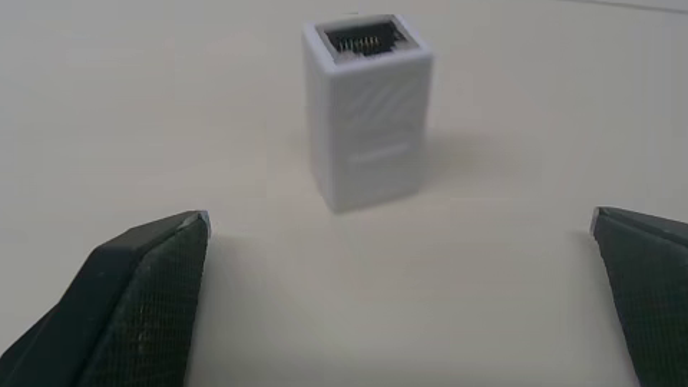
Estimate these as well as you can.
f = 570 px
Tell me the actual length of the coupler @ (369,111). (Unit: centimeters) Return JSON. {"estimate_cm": 4}
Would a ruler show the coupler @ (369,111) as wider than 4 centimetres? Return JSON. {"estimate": false}
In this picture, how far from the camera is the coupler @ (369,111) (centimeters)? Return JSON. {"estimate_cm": 11}
